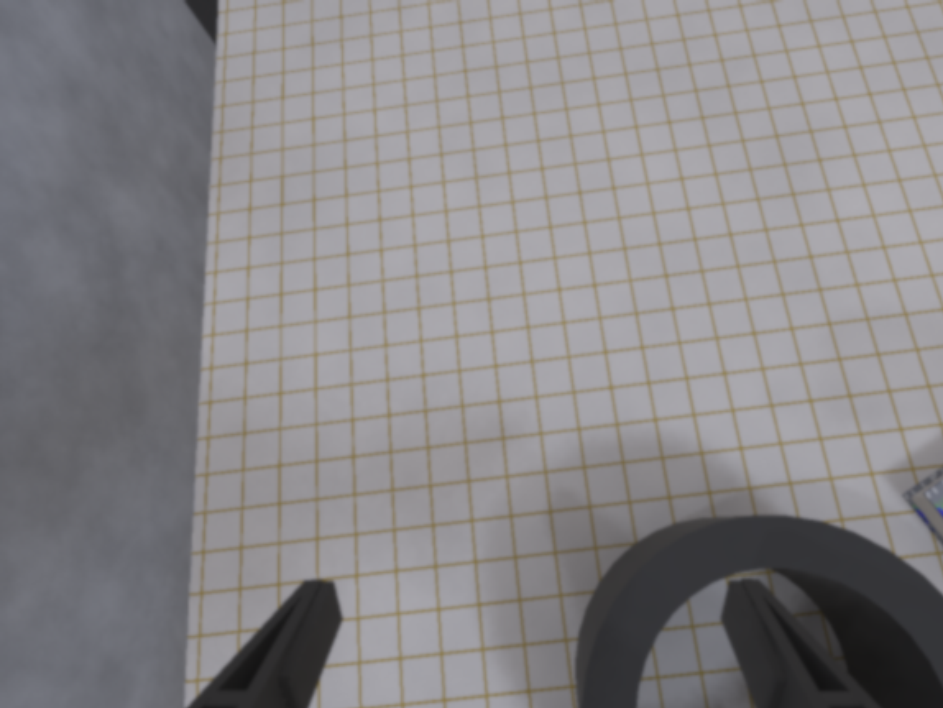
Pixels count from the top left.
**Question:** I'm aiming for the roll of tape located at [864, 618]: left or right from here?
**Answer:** Looks like right.

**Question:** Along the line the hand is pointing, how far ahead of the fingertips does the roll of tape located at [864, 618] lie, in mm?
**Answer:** Approximately 28 millimeters.

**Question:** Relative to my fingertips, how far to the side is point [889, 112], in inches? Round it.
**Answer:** For point [889, 112]: 6 inches right.

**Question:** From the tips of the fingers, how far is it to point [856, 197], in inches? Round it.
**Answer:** Around 8 inches, I'd say.

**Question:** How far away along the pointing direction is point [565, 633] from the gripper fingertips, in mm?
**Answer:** 47 millimeters ahead.

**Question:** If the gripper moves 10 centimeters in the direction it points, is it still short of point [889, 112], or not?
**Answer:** yes

